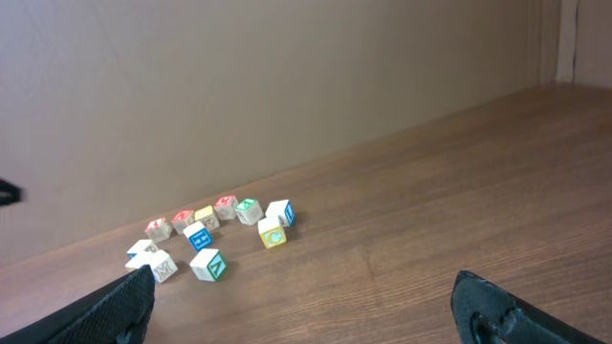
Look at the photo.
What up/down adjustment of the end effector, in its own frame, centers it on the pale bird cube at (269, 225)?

Down 0.173 meters.

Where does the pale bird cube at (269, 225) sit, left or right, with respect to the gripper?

Left.

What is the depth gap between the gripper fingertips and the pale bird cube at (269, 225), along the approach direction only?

0.285 meters.

